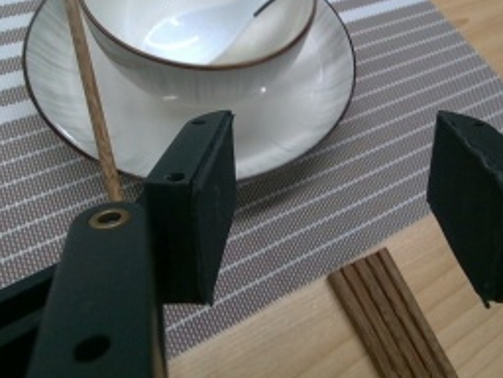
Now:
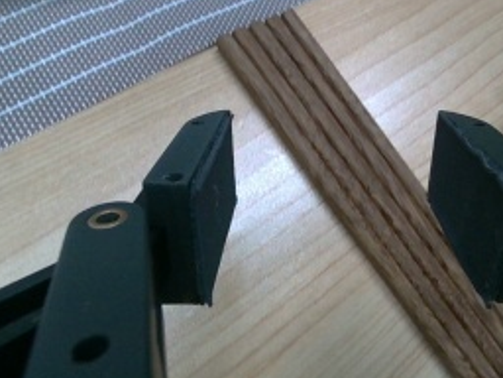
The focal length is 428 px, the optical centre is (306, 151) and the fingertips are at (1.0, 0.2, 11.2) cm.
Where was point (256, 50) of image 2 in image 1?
[359, 286]
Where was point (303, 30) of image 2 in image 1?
[394, 268]
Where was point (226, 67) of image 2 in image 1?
[336, 300]
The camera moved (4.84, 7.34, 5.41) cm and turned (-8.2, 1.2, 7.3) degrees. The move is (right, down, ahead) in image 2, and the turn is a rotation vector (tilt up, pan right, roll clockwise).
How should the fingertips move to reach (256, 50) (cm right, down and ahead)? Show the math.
Match in image 1: (359, 286)
Lens distortion: small
With the camera's turn undone = (359, 286) rotated by (8.2, -1.2, -7.3) degrees = (361, 214)
Parallax in y = 214 - 50 = 164 px
Pixels from centre = 214 - 151 = 63 px
Depth = (focal length × move down - pixels from centre × move ahead) / parallax = (428 × 7.34 - 63 × 5.41) / 164 = (3141.52 - 340.83) / 164 = 2800.69 / 164 = 17.1 cm
Right of the camera = (x - centre x) × depth / focal length = (256 - 306) × 17.1 / 428 = -2.0 cm
Down from the camera = (y - centre y) × depth / focal length = (50 - 151) × 17.1 / 428 = -4.0 cm
Offset = (right, down, depth) - fingertips = (-2.0, -4.0, 17.1) - (1.0, 0.2, 11.2) = (-3.0, -4.2, 5.9) cm
Between the fingers? no
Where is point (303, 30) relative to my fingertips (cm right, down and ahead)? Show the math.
Match in image 1: (394, 268)
Lens distortion: small
With the camera's turn undone = (394, 268) rotated by (8.2, -1.2, -7.3) degrees = (392, 193)
Parallax in y = 193 - 30 = 163 px
Pixels from centre = 193 - 151 = 42 px
Depth = (focal length × move down - pixels from centre × move ahead) / parallax = (428 × 7.34 - 42 × 5.41) / 163 = (3141.52 - 227.22) / 163 = 2914.3 / 163 = 17.9 cm
Right of the camera = (x - centre x) × depth / focal length = (303 - 306) × 17.9 / 428 = -0.1 cm
Down from the camera = (y - centre y) × depth / focal length = (30 - 151) × 17.9 / 428 = -5.1 cm
Offset = (right, down, depth) - fingertips = (-0.1, -5.1, 17.9) - (1.0, 0.2, 11.2) = (-1.1, -5.3, 6.7) cm
Between the fingers? no
